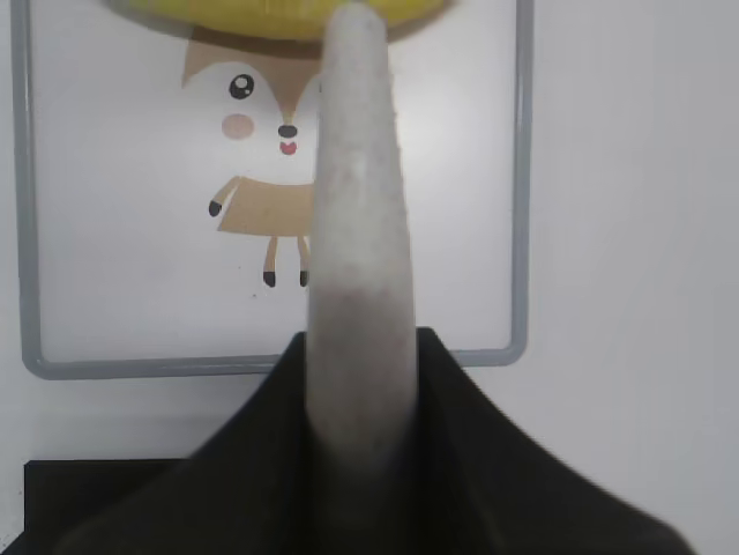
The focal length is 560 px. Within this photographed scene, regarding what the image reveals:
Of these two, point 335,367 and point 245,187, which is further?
point 245,187

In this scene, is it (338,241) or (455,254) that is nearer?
(338,241)

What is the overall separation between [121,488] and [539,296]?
20.7cm

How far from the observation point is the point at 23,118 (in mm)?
244

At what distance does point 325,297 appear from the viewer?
0.088 m

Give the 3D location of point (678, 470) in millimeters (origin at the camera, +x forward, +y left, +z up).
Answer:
(268, -144, -100)

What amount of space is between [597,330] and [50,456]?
25.4 cm

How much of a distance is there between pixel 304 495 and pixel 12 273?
0.223 m

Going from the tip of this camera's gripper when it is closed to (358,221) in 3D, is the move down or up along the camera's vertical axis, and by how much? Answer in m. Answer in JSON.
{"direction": "up", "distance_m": 0.031}

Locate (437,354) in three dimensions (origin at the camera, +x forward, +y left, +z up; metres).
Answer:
(0.104, -0.012, -0.018)

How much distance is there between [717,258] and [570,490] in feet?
0.786

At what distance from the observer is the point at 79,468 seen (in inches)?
10.03

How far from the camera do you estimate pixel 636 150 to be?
257mm

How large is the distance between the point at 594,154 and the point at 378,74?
0.597 feet

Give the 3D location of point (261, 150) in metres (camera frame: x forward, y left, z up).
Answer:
(0.247, 0.048, 0.046)

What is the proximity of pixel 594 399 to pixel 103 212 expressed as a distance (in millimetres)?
236

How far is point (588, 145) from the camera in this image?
25.6 centimetres

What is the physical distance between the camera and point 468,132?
250 millimetres

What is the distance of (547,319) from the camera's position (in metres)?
0.261

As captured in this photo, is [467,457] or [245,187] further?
[245,187]

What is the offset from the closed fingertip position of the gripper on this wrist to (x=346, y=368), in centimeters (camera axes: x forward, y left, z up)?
(-3.6, 0.3, 0.9)

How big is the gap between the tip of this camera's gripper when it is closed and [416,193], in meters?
0.142

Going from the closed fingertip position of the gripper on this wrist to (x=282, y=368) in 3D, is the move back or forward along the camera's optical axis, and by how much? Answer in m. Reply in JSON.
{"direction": "back", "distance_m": 0.022}

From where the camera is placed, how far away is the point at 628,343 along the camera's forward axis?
263 mm

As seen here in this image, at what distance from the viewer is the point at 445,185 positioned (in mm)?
251
